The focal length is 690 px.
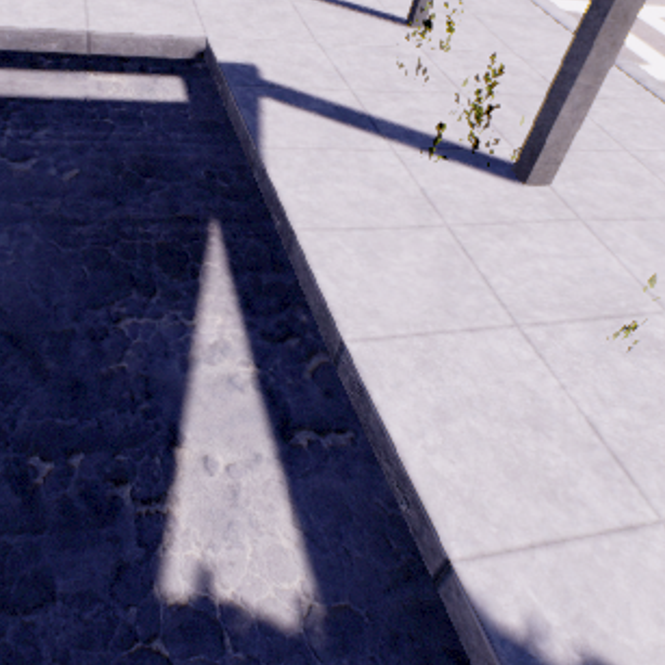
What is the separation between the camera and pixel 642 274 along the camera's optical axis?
5634 mm

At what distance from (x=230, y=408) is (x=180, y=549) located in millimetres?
1066

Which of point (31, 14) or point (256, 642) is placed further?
point (31, 14)

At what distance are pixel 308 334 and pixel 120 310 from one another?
147 cm

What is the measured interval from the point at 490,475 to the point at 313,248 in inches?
78.3

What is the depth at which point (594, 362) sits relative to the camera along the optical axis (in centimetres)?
476

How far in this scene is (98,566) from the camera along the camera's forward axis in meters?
3.87

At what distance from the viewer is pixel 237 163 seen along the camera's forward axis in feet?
21.9

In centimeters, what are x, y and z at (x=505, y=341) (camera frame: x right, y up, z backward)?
(109, -5, -471)

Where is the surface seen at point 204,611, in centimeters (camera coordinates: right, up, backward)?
(-73, -155, -388)

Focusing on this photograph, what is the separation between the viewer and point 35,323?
482 cm

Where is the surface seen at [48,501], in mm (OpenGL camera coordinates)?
(-1720, -1016, -4021)

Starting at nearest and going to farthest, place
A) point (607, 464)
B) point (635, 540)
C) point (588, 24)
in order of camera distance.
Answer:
point (635, 540) < point (607, 464) < point (588, 24)

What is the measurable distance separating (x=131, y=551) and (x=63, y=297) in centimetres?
207

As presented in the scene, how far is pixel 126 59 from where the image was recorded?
24.6ft

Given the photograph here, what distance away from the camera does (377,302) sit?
4.70 meters

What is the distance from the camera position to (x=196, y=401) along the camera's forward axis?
476 centimetres

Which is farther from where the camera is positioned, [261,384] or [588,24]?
[588,24]

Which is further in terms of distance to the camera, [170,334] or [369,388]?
[170,334]

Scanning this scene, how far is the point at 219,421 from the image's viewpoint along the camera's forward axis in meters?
4.71

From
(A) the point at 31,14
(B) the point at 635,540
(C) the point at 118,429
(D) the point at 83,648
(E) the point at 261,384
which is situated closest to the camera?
(D) the point at 83,648

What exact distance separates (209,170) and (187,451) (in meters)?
3.10

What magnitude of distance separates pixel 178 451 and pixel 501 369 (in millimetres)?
2112
